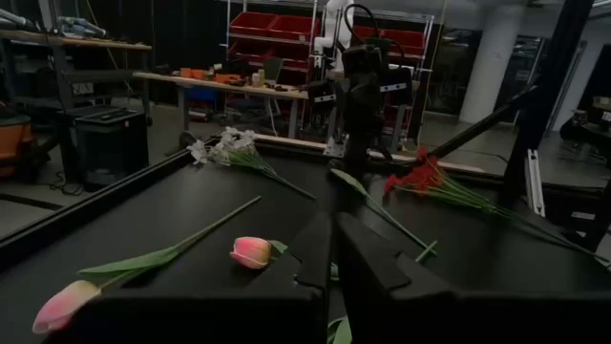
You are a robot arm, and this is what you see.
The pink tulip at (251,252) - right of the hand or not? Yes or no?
no
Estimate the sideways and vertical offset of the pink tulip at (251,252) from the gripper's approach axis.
It's 74 mm to the left and 148 mm down in the gripper's frame.
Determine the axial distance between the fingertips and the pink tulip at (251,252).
203 mm or so.
